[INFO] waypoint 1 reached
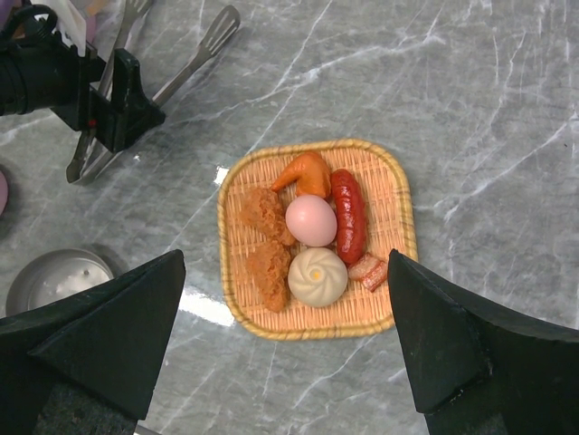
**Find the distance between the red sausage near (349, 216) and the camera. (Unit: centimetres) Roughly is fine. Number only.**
35

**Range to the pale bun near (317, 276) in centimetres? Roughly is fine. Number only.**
34

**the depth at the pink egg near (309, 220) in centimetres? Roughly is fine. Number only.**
34

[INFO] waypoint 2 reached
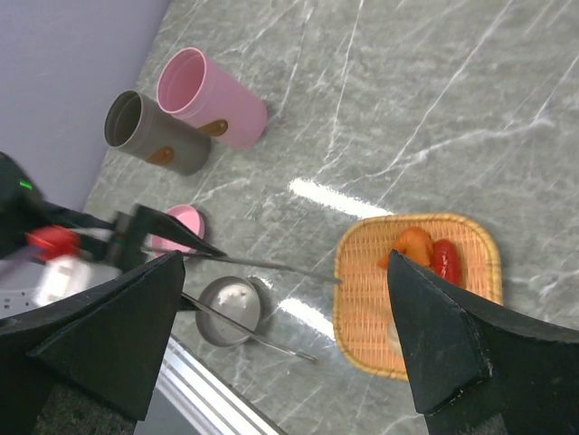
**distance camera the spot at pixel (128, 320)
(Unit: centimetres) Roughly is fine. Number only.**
10

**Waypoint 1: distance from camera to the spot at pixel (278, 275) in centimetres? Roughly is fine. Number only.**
35

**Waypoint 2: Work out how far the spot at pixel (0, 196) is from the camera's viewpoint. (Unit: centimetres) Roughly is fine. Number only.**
25

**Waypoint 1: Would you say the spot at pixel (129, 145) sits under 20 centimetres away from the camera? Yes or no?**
No

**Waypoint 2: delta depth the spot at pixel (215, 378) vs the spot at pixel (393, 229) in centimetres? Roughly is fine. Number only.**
11

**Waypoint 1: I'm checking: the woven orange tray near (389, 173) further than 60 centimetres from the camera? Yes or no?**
No

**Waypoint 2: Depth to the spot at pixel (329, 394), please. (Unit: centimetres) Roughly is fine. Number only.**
48

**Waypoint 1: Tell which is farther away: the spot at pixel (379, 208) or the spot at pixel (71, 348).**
spot at pixel (379, 208)

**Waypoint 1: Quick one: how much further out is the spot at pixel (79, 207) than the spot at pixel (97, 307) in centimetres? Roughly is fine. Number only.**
34

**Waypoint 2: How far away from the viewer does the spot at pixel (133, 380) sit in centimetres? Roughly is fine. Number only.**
10

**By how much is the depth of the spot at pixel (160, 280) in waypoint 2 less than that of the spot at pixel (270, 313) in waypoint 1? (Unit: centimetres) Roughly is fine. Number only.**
24

